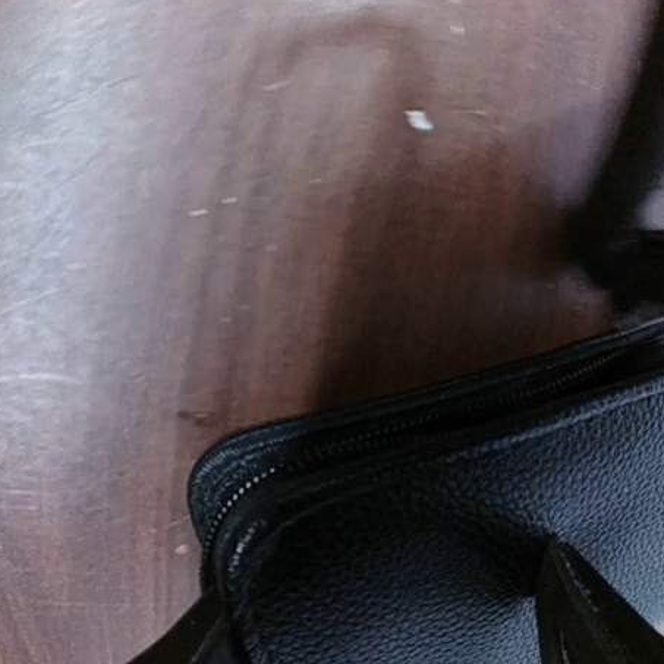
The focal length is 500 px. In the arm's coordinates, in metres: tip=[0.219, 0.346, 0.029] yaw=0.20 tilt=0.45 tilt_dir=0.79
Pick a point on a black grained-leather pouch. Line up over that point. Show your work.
Black grained-leather pouch: pixel (526, 510)
Spot straight below the gripper: (406, 575)
Offset right in the picture ~ 0.019 m
Offset up in the picture ~ 0.019 m
Picture right, in the arm's axes = (cos(yaw), sin(yaw)) = (cos(0.20), sin(0.20)) = (0.980, 0.199)
Picture up, in the arm's axes = (-sin(yaw), cos(yaw)) = (-0.199, 0.980)
Move = offset right * picture right + offset up * picture up = 0.019 * (0.980, 0.199) + 0.019 * (-0.199, 0.980) = (0.015, 0.022) m
Target = tip + move = (0.219, 0.346) + (0.015, 0.022) = (0.234, 0.368) m
Length of the move = sqrt(0.015**2 + 0.022**2) = 0.027 m
Lined up to begin with (within 0.02 m)? 0.027 >= 0.02, so no
